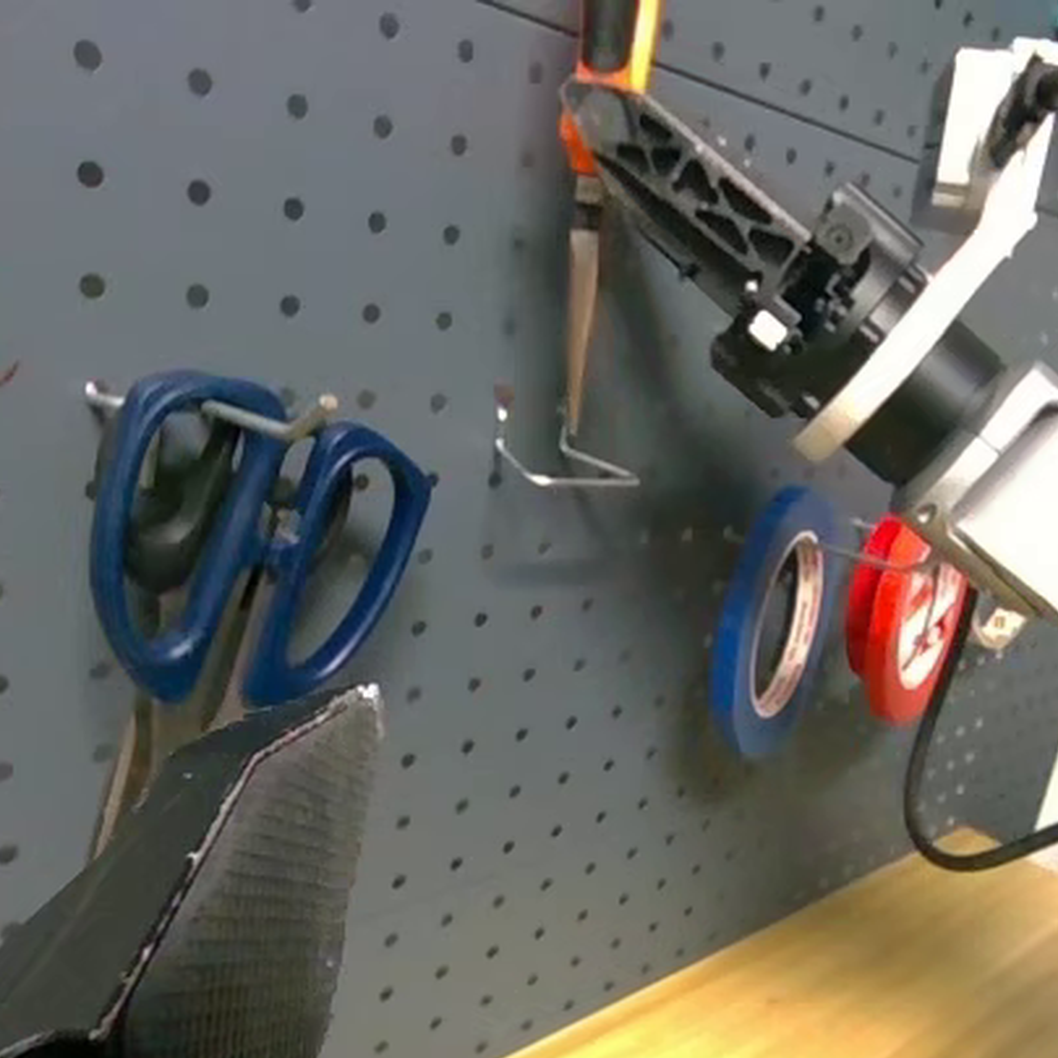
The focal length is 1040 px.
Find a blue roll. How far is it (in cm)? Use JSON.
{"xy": [753, 717], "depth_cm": 42.0}
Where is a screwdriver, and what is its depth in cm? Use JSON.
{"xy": [615, 58], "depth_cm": 27.2}
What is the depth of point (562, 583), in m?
0.362
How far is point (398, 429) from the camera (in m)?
0.298
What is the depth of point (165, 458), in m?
0.249
